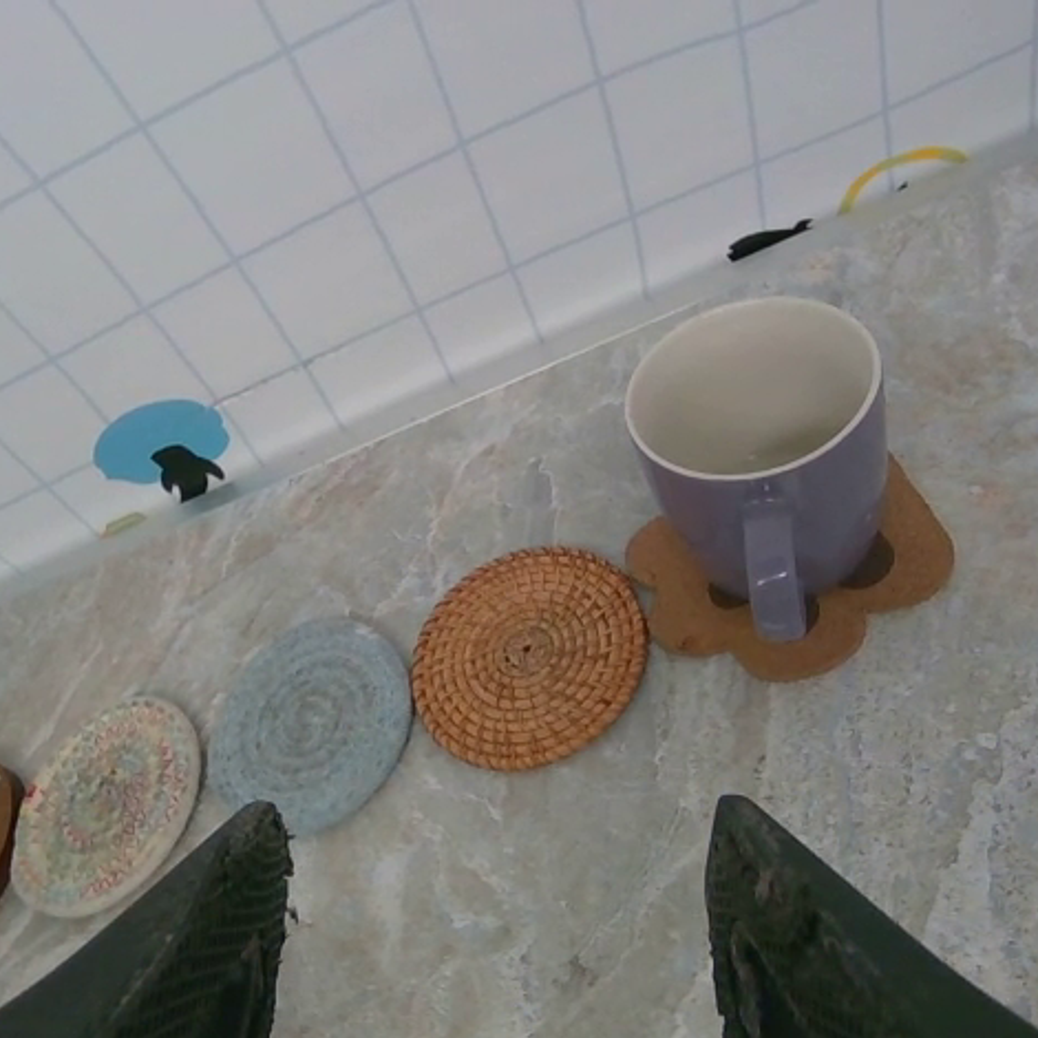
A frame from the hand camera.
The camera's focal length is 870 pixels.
**Question:** In terms of the image's left and right, which way does the woven coaster at (531, 657) go to reach the cork flower coaster at (869, 608)?
**Answer:** right

**Question:** To bring the purple cup to the woven coaster at (531, 657), should the robot move it toward the left or the right side of the image?
**Answer:** left

**Question:** What vertical direction in the picture is the woven coaster at (531, 657) from the purple cup, up or down?
**Answer:** down

**Question:** Is the purple cup too wide for a parallel gripper with a 0.1 metres stroke?
**Answer:** No

